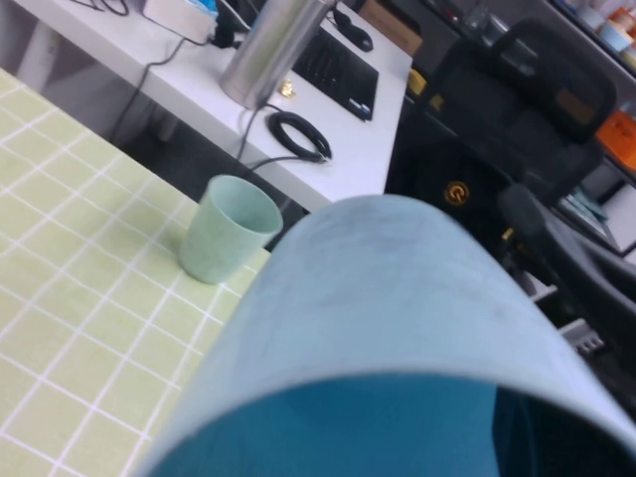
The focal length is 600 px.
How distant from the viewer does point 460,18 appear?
3505mm

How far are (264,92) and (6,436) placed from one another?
0.797 metres

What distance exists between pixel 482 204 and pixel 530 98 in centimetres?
45.4

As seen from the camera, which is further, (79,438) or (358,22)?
(358,22)

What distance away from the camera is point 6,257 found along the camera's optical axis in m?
0.512

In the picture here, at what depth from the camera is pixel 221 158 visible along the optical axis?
2995mm

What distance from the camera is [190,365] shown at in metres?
0.543

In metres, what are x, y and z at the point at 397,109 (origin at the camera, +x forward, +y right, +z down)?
(1.736, 0.220, -0.387)

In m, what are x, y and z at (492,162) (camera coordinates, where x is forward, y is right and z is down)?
(2.143, 0.608, -0.290)

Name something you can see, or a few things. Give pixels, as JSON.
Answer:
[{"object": "cup", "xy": [397, 327]}]

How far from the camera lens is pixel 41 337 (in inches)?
18.65

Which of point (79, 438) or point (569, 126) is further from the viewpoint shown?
point (569, 126)

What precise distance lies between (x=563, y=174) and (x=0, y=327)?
219.5 centimetres

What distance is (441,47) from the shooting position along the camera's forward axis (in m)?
3.508

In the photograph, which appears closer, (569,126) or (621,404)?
(621,404)

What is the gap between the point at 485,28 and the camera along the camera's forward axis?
345.8 cm

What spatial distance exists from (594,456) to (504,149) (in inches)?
91.13

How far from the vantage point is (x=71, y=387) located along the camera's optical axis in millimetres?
457
